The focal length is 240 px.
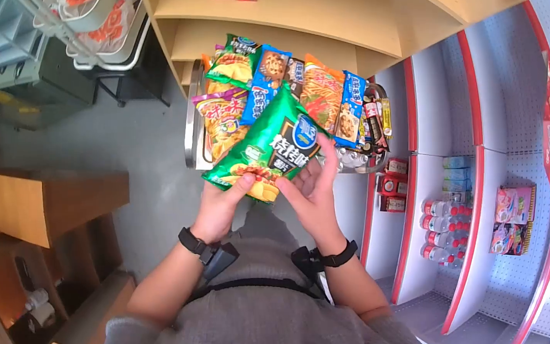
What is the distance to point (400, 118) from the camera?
1100mm

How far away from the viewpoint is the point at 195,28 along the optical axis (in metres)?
0.80

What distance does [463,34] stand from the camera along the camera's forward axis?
1.773ft

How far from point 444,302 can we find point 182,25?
72.31 inches

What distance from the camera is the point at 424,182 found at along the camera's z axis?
2.810 ft

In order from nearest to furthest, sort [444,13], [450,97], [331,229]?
1. [331,229]
2. [444,13]
3. [450,97]

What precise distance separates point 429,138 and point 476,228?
459 millimetres

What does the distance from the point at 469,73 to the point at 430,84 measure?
32.9cm

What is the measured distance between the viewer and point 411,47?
2.119ft

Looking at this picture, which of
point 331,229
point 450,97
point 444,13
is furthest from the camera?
point 450,97

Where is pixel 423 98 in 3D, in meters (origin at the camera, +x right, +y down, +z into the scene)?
(0.655, -0.310, 0.861)

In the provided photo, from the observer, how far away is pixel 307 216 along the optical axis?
0.36m

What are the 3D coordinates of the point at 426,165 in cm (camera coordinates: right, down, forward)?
(63.8, -1.7, 85.7)

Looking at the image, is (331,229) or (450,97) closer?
(331,229)

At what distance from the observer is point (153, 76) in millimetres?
1010

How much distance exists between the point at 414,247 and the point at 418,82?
72.6 cm

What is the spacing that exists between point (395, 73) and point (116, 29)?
4.212ft

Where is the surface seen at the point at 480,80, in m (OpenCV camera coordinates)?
(0.702, -0.292, 0.532)

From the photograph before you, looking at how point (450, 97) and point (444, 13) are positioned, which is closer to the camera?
point (444, 13)

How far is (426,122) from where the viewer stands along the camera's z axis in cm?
86.0

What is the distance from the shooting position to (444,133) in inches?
35.00

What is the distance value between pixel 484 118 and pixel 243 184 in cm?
78.7
